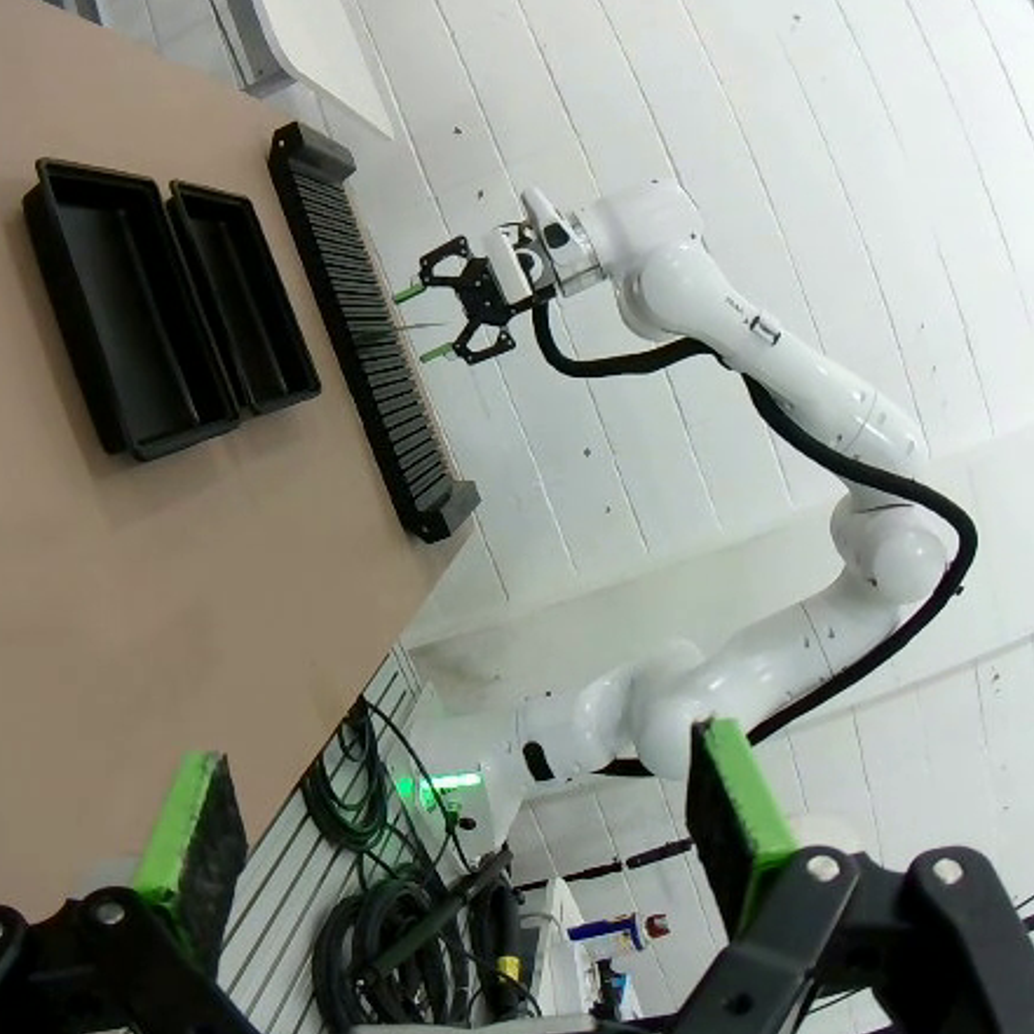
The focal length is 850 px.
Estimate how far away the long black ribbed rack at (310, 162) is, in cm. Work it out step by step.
Physical size ≈ 47.2 cm
Edges: (295, 125), (449, 536)
Size in pixels = √((449 - 295)² + (536 - 125)²) = 439 px
Distance = focal length × physical size / size in pixels = 850 × 47.2 / 439 = 91.4 cm
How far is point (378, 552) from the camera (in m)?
0.799
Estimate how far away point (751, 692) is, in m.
0.906
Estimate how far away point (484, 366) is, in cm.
207.8
